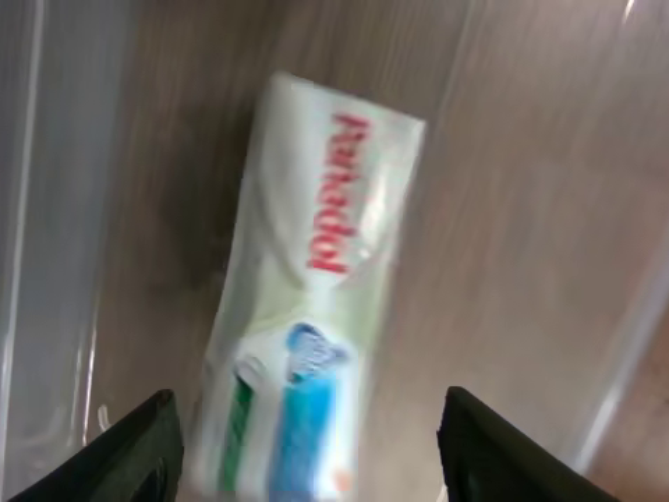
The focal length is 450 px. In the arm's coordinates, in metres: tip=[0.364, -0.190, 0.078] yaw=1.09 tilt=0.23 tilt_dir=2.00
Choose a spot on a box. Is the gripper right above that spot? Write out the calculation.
Box: pixel (314, 279)
Going straight down, the gripper lands at: (290, 318)
Offset right in the image: about 0.007 m
Offset up in the image: about 0.012 m
Image right, in the arm's axes = (cos(yaw), sin(yaw)) = (cos(1.09), sin(1.09)) = (0.462, 0.887)
Image up, in the arm's axes = (-sin(yaw), cos(yaw)) = (-0.887, 0.462)
Move = offset right * image right + offset up * image up = 0.007 * (0.462, 0.887) + 0.012 * (-0.887, 0.462) = (-0.007, 0.012) m
New position = tip + move = (0.364, -0.190) + (-0.007, 0.012) = (0.357, -0.178) m
Distance to move = sqrt((-0.007)^2 + 0.012^2) = 0.014 m
Lined up (within 0.02 m)? 0.014 < 0.02, so yes
